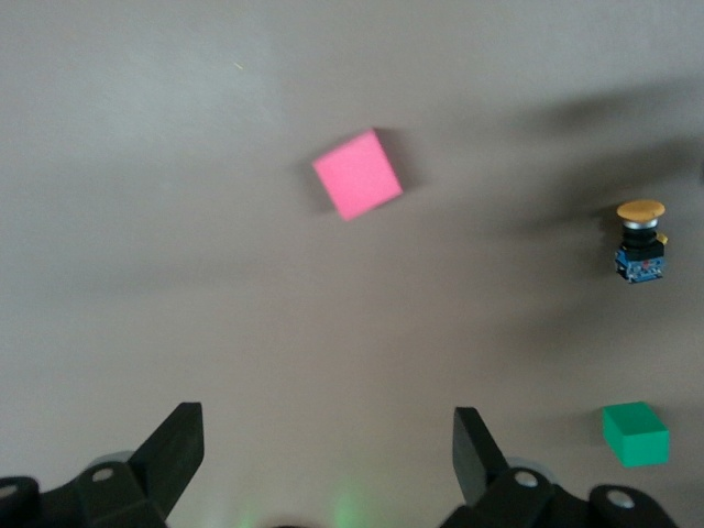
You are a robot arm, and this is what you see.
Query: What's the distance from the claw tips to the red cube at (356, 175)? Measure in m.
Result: 0.259 m.
